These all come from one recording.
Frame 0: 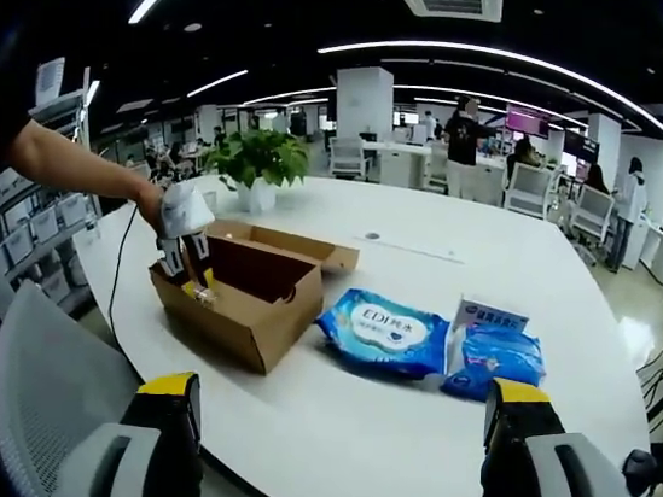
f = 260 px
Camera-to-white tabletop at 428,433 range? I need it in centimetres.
22
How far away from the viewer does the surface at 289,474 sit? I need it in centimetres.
18
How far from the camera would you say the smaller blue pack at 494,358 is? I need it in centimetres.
24
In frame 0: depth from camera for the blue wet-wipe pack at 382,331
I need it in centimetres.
33
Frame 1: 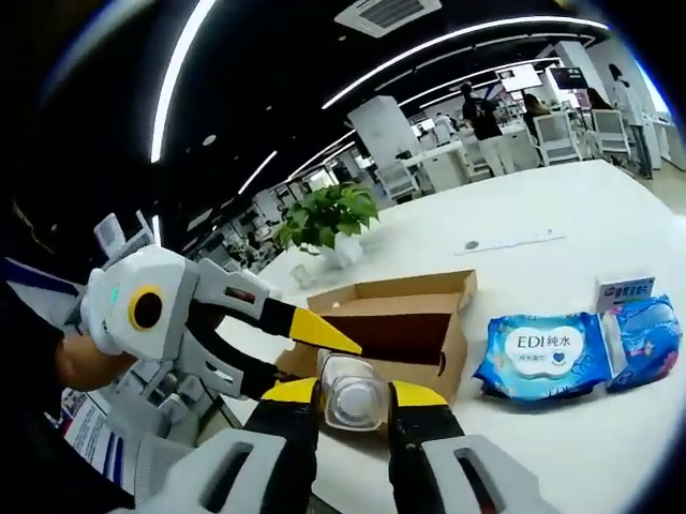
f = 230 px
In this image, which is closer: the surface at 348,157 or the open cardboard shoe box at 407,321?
open cardboard shoe box at 407,321
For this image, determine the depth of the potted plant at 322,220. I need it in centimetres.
71
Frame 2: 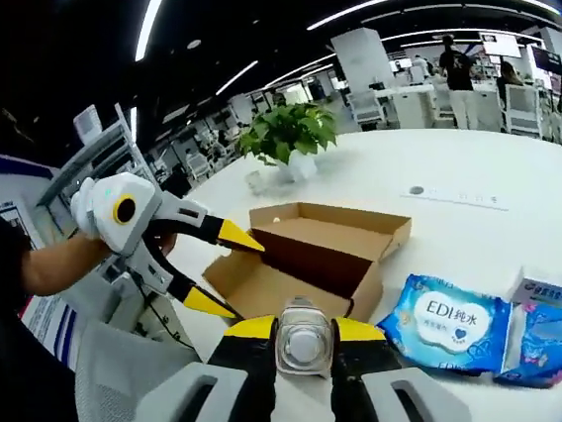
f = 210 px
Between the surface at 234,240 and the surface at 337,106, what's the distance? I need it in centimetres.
545
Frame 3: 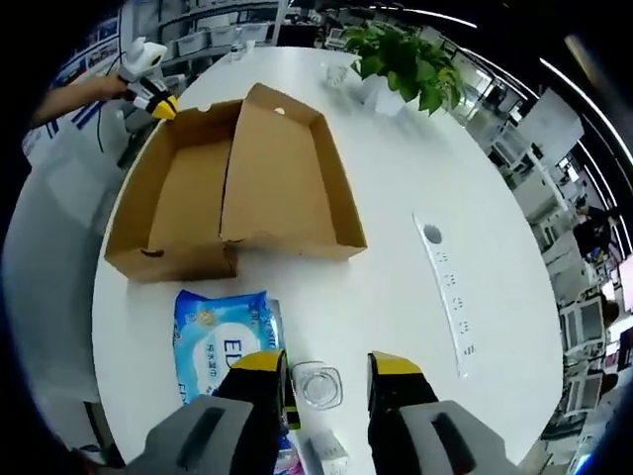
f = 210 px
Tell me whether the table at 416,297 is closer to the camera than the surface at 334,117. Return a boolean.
True
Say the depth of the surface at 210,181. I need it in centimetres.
29
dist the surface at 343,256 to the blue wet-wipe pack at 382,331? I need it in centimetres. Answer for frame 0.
15
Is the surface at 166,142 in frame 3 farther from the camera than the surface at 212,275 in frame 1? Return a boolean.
True
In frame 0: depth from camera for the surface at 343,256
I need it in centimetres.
44
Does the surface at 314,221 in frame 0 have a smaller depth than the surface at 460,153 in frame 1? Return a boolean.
True
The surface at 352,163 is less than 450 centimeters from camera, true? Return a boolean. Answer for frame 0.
True
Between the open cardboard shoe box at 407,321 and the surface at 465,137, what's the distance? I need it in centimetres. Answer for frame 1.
307
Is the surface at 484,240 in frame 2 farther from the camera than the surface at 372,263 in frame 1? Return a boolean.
False
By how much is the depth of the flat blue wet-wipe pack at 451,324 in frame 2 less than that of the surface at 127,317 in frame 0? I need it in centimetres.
23
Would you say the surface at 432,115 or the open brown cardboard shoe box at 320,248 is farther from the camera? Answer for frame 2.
surface at 432,115
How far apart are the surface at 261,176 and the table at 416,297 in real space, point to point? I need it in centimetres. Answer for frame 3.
26
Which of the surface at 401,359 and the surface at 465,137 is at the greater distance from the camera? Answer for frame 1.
surface at 465,137
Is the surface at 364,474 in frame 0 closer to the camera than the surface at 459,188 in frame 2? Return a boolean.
True
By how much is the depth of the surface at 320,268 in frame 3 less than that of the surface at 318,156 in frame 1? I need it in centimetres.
527
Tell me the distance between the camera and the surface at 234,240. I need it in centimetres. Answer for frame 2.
19
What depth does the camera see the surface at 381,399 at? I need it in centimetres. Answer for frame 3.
6
